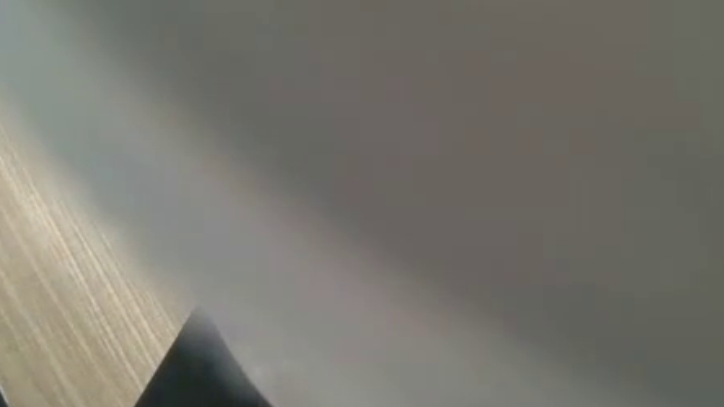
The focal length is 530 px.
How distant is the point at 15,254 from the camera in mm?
371

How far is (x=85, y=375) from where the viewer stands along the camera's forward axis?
349 millimetres

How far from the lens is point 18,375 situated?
0.336 m

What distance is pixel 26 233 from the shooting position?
0.380m

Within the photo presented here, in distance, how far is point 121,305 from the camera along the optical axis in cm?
37.7

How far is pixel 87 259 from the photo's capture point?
0.383 m

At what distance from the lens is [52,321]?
35.8 cm

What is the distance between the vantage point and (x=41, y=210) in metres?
0.389

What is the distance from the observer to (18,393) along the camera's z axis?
33.1 centimetres
